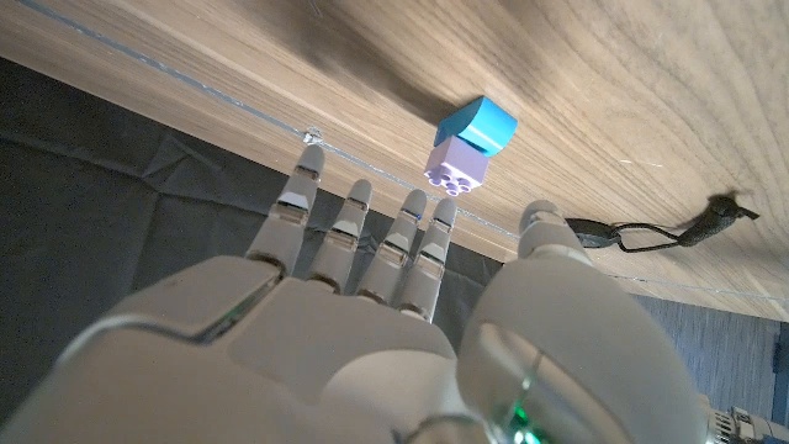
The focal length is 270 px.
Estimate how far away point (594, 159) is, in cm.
19.6
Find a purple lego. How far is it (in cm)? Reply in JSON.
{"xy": [456, 168], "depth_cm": 17.8}
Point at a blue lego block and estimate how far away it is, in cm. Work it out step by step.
Pixel: (481, 123)
Edges: (445, 118), (514, 131)
Size in the image = √((514 − 445)² + (131 − 118)²) = 70 px
True size ≈ 4.8 cm
Depth = focal length × true size / size in the image = 270 × 4.8 / 70 = 18.5 cm
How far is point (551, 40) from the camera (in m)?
0.122
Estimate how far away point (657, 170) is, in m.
0.187
